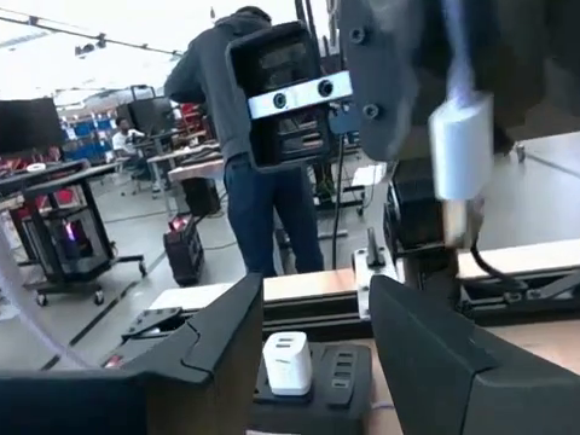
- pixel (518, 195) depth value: 313.7 cm
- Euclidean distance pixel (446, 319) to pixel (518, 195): 355.5 cm
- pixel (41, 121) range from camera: 290.5 cm
